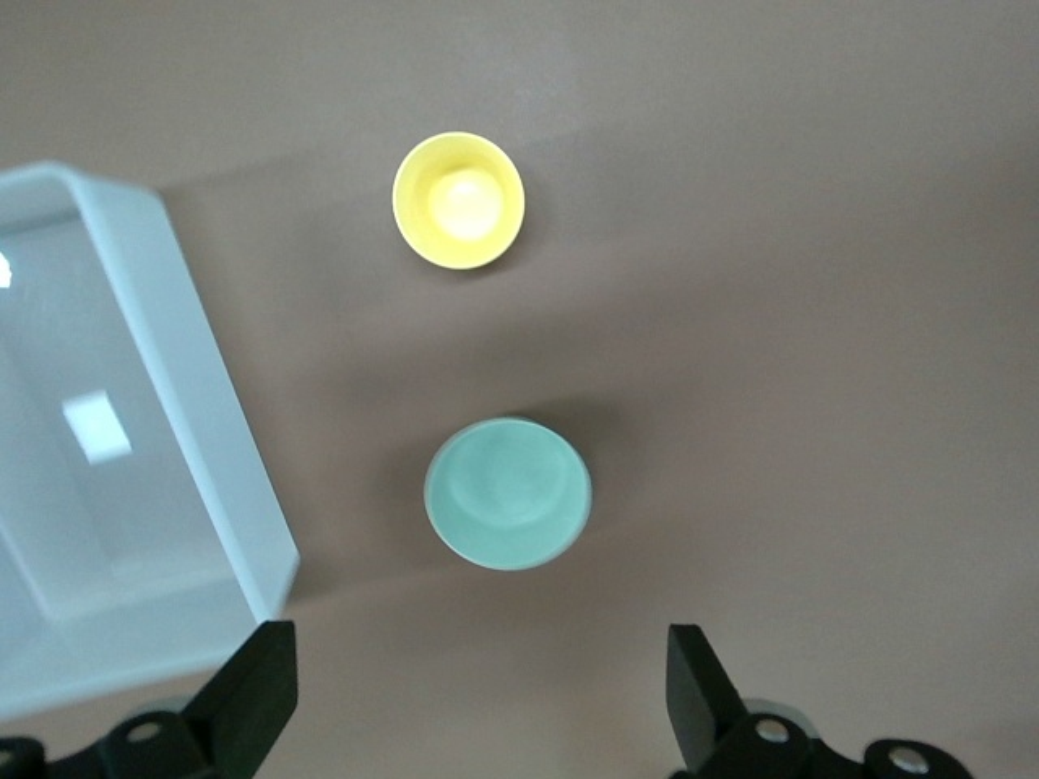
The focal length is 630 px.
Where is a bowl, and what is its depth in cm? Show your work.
Pixel: (460, 202)
Endpoints: (458, 132), (458, 268)
Span in pixels = 268 − 132 = 136 px
Physical span ≈ 8.4 cm
Depth = focal length × physical span / span in pixels = 630 × 8.4 / 136 = 38.9 cm
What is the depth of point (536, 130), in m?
0.423
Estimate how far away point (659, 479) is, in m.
0.511
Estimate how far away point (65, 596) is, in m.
0.515
